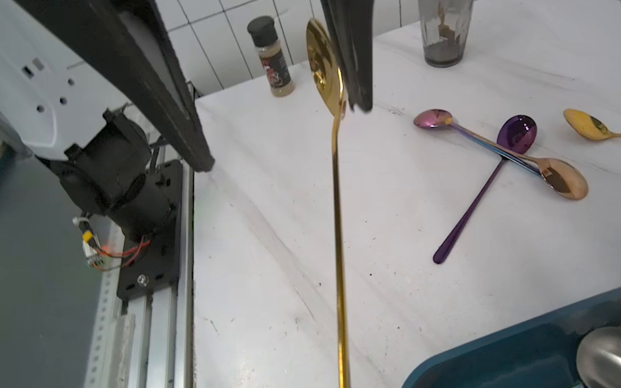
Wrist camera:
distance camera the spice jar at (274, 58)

21.7 in.

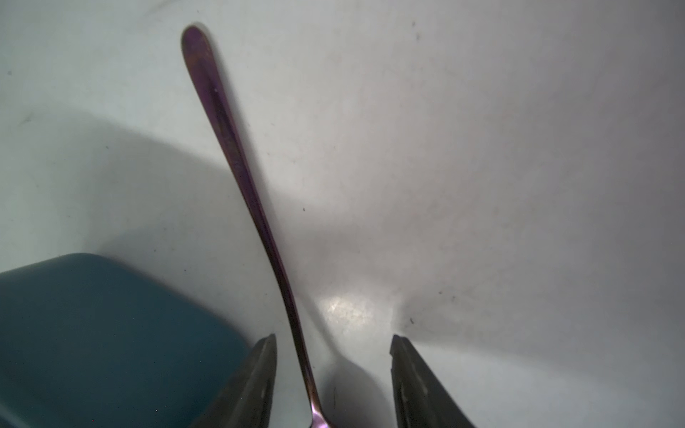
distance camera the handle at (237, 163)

3.9 in.

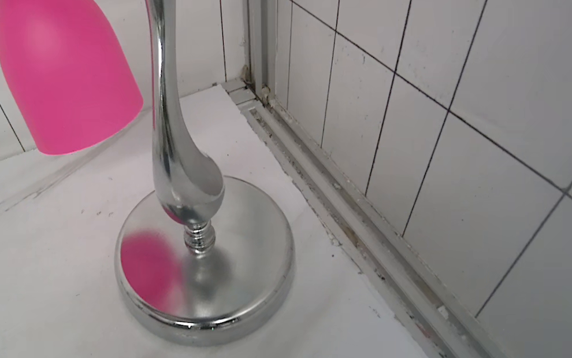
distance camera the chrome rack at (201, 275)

11.3 in.

